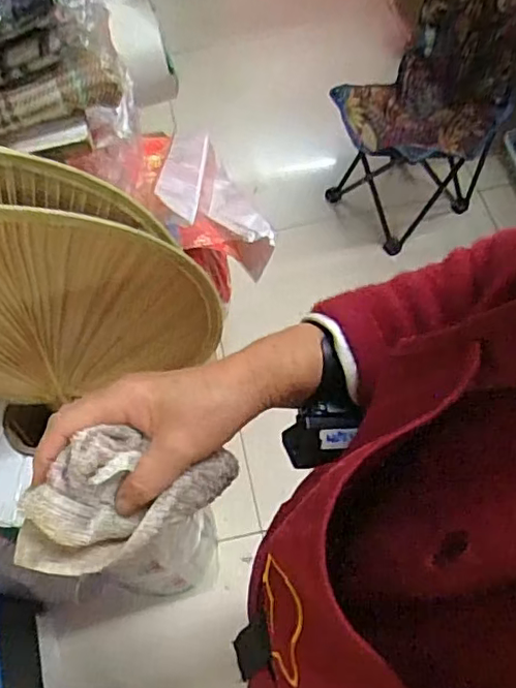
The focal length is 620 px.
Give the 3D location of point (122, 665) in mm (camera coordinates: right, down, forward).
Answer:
(-275, 653, 1218)

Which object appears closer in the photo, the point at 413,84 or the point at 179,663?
the point at 179,663

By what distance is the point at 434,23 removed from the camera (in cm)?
150.6

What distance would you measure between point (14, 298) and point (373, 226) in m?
1.365

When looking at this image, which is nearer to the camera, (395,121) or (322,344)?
(322,344)

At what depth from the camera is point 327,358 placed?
40.8 centimetres

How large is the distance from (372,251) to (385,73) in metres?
0.958

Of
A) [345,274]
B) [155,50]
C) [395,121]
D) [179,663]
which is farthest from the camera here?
[345,274]

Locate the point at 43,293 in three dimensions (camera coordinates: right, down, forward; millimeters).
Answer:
(-184, -43, 534)

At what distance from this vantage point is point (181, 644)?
126.6cm

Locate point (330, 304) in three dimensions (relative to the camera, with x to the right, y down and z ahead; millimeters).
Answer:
(49, -27, 419)

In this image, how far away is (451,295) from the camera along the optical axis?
15.90 inches

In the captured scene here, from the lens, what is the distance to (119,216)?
53.3 centimetres

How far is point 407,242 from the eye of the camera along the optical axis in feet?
5.725

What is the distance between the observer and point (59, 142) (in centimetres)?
54.3

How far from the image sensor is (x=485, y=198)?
75.22 inches

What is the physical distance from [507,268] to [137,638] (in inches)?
45.21

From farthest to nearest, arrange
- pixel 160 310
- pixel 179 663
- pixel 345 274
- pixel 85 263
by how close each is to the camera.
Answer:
pixel 345 274 > pixel 179 663 > pixel 160 310 > pixel 85 263

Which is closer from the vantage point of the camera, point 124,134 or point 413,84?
point 124,134

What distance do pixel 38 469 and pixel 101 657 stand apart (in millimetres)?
1031

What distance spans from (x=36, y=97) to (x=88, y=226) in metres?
0.140

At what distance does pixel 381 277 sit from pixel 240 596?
0.956 metres

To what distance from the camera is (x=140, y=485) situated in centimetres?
36.2
